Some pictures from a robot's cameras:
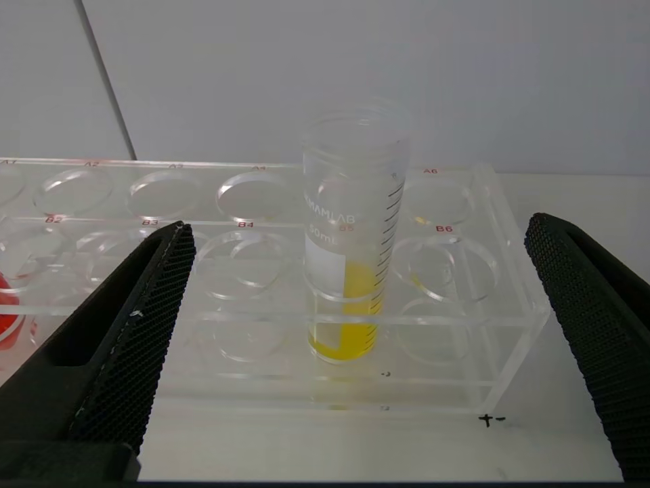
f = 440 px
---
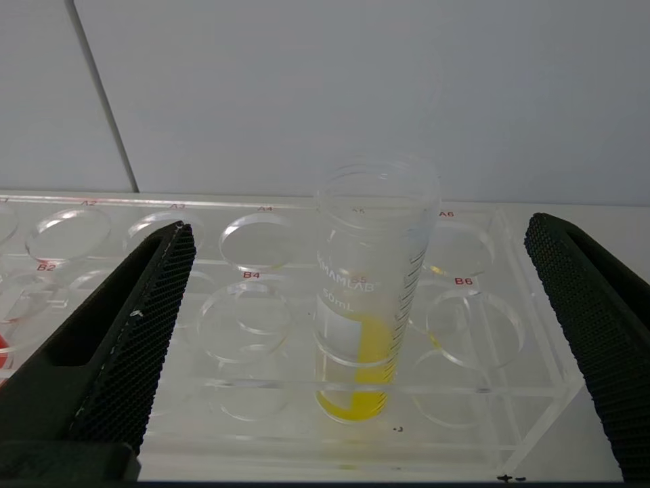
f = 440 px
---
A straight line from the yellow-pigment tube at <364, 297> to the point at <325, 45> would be 0.171 metres long.
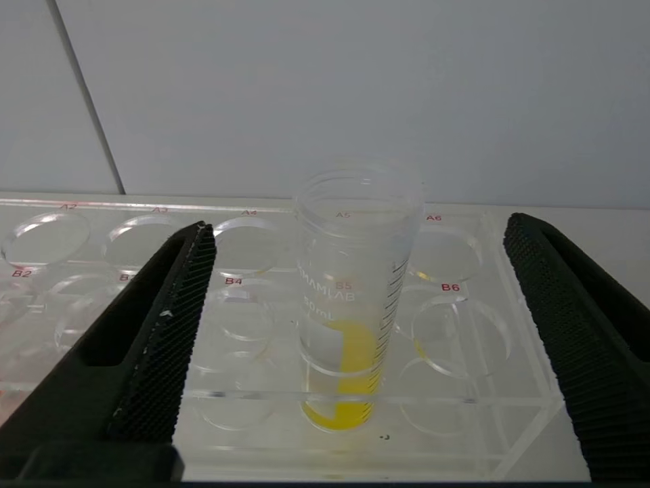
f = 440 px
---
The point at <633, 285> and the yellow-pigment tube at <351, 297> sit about 0.219 metres from each other.
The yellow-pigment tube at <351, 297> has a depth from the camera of 0.108 metres.
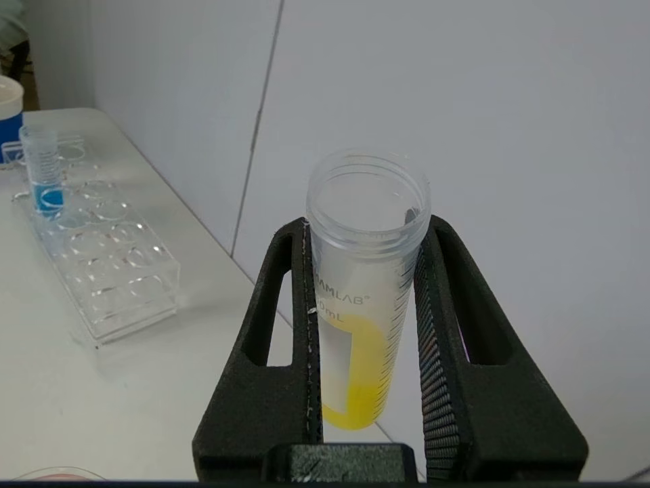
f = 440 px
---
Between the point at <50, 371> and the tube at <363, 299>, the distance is 0.375 metres.
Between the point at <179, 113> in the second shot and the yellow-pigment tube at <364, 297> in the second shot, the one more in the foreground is the yellow-pigment tube at <364, 297> in the second shot.
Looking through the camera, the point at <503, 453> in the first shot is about 0.173 metres away.
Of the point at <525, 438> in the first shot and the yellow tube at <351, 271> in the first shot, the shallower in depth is the yellow tube at <351, 271> in the first shot.
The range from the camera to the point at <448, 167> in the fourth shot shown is 0.296 metres.
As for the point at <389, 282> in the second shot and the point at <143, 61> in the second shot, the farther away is the point at <143, 61> in the second shot.
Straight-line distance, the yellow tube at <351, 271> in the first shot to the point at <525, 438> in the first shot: 0.111 metres.
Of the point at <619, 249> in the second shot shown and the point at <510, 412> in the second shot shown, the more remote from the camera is the point at <619, 249> in the second shot shown.
